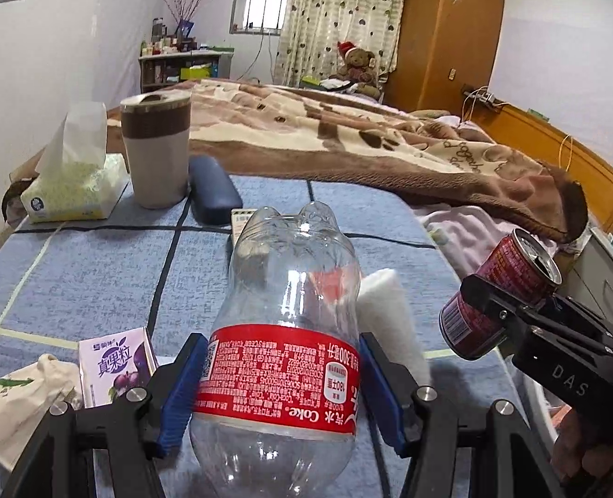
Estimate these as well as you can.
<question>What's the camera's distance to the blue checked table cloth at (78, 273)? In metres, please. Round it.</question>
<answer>0.21m.</answer>
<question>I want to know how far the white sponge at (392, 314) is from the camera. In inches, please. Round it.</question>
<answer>6in.</answer>
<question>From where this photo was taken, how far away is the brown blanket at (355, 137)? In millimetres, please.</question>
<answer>828mm.</answer>
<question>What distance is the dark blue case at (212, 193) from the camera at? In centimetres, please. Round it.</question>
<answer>31cm.</answer>
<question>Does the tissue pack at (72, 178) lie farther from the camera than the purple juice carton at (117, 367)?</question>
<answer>Yes.</answer>
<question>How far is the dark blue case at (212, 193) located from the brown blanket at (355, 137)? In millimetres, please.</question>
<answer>643mm.</answer>
